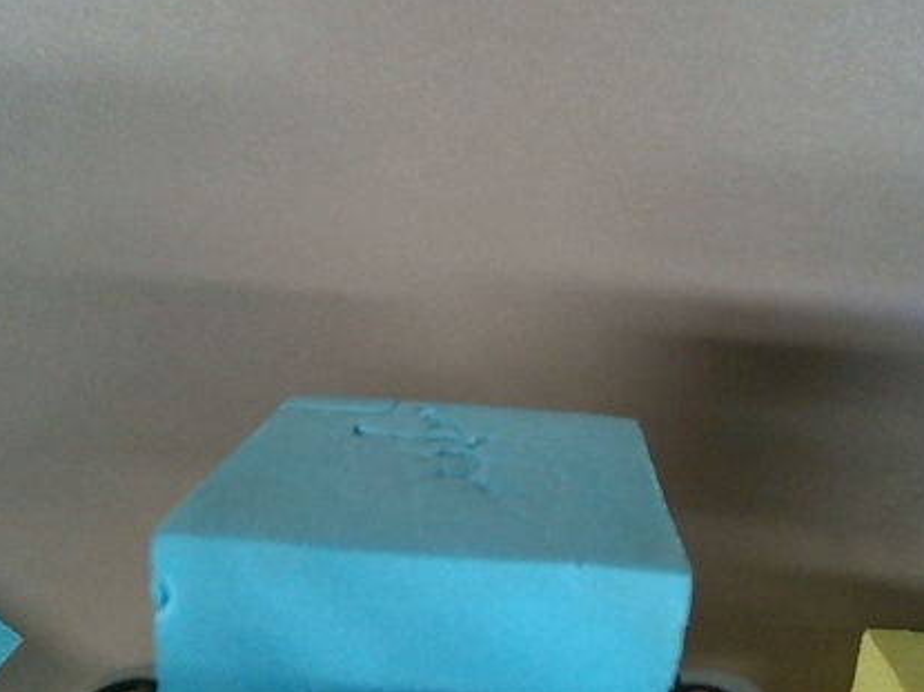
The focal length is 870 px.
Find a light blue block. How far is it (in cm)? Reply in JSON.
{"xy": [424, 601], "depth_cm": 9.9}
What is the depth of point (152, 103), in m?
0.27
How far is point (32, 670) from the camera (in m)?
0.33
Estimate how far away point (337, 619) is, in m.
0.10
